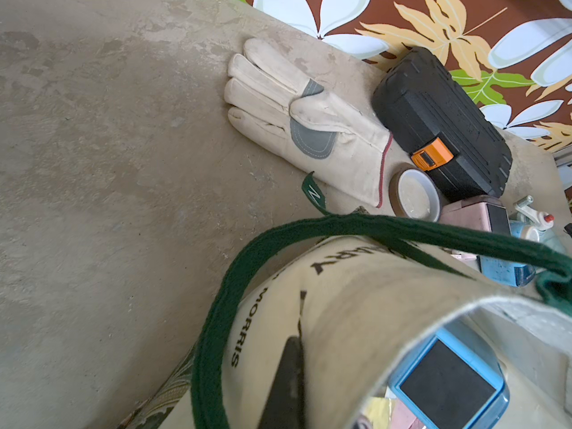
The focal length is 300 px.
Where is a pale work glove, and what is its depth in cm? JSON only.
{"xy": [296, 118], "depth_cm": 38.5}
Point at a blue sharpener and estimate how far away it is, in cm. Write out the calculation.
Pixel: (448, 381)
Endpoints: (421, 420), (492, 350)
Apparent size = √((492 - 421)² + (420 - 350)²) = 100 px
True size ≈ 6.4 cm
Distance from the camera = focal length · true size / apparent size = 300 · 6.4 / 100 = 19.2 cm
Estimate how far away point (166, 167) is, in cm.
30.1
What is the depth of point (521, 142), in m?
0.70
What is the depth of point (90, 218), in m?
0.26
